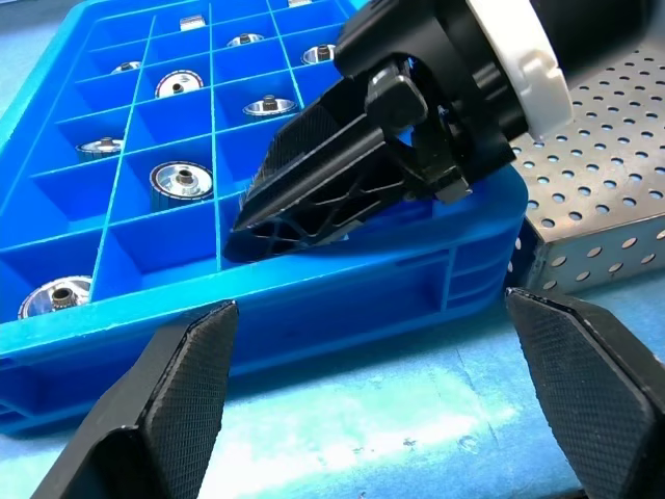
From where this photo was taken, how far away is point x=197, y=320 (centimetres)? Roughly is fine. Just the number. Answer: 9
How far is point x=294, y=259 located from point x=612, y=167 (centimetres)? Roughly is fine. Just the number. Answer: 18
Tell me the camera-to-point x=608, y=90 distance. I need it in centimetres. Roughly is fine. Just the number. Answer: 26
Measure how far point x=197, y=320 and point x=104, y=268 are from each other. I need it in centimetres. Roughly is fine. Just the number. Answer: 10
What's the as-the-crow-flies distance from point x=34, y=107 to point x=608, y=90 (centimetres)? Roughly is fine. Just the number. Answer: 34
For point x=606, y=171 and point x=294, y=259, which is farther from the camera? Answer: point x=606, y=171
